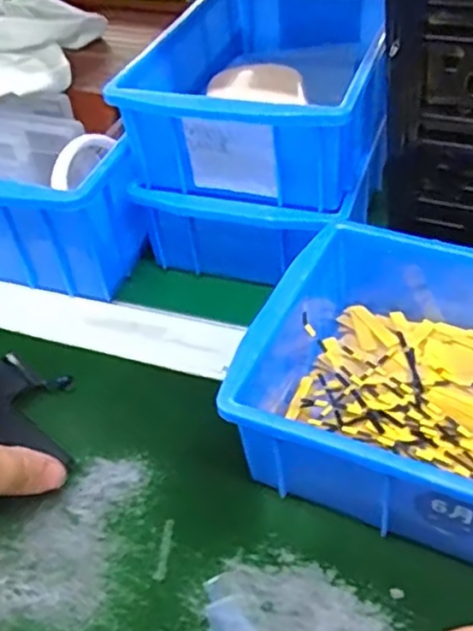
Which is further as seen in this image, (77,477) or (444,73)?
(77,477)

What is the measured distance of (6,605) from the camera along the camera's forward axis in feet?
0.942

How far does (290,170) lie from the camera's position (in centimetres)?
35.5

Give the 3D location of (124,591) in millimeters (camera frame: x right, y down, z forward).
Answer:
(-47, 116, 287)

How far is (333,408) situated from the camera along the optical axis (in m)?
0.314

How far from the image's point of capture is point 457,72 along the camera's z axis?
0.963 ft

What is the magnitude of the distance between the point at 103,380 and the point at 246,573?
5.54 inches

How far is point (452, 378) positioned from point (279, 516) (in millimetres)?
103

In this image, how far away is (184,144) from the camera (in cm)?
37.0

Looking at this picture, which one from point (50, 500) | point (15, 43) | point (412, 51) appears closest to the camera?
point (412, 51)

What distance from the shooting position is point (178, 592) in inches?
11.18

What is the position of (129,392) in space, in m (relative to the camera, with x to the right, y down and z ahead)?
(-0.058, 0.042, 0.370)

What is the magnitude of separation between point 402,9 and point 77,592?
276 mm

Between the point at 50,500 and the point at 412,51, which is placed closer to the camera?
the point at 412,51

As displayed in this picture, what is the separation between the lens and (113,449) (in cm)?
34.1

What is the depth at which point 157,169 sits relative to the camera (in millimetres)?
388

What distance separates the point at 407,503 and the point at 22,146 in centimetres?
30.5

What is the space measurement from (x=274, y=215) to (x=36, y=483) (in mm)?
182

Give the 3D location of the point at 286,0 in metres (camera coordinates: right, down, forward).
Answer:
(0.035, -0.221, 0.484)

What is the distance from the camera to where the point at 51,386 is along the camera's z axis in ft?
1.209

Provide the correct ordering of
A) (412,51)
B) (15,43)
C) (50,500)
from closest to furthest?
1. (412,51)
2. (50,500)
3. (15,43)

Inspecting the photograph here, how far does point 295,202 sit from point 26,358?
0.177 m

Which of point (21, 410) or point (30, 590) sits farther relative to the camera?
point (21, 410)
